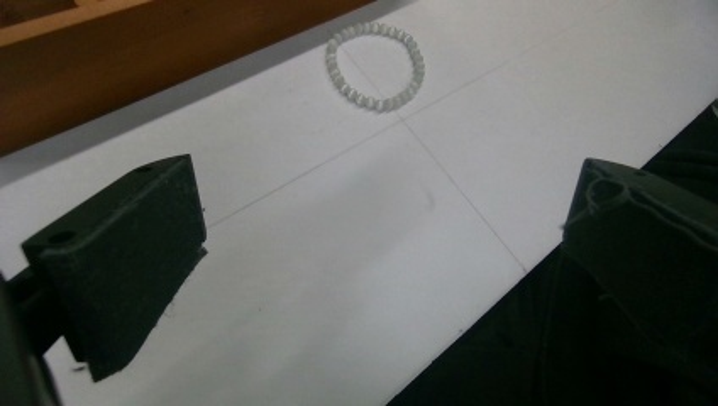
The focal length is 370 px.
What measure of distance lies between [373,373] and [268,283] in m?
0.059

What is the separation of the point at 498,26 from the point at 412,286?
0.202m

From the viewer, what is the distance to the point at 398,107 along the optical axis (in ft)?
0.700

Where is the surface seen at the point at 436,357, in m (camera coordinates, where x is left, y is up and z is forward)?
(-0.035, -0.070, 0.165)

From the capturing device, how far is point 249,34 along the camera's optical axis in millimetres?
196

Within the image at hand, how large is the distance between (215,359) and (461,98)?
0.193 metres

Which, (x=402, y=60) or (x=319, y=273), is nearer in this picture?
(x=319, y=273)

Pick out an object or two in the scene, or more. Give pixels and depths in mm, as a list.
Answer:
- white sheet [339,254]: 173 mm

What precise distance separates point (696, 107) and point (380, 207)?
0.270 metres

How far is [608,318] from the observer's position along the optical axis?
0.200m

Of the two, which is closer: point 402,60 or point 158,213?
point 158,213

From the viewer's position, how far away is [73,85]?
154 mm

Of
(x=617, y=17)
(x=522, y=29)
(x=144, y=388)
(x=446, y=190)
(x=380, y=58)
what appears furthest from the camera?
(x=617, y=17)

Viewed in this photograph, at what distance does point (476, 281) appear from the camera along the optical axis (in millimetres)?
183

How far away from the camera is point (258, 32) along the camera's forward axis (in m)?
0.199

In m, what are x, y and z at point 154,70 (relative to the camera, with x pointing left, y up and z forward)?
(0.098, 0.064, 0.174)

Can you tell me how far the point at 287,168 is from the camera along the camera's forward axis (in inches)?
7.28

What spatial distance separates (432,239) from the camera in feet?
0.612
